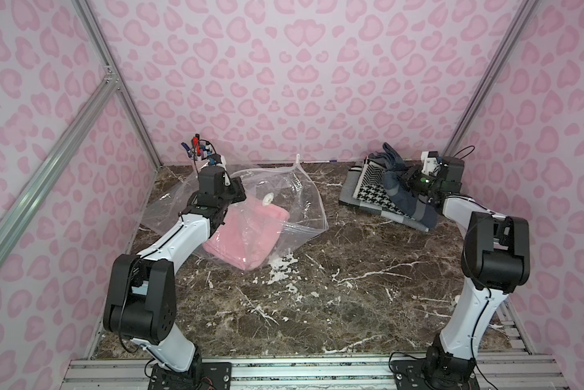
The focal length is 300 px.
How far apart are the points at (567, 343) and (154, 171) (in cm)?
142.0
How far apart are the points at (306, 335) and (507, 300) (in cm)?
63.2
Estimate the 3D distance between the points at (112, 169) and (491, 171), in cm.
125.9
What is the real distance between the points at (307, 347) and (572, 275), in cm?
67.5
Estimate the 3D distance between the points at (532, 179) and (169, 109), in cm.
117.0
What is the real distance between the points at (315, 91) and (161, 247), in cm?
74.6
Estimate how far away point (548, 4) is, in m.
0.778
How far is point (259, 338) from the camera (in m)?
0.818
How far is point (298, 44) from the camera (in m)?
0.922
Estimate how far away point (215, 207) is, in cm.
71.3
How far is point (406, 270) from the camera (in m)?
0.941
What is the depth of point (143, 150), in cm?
117.6
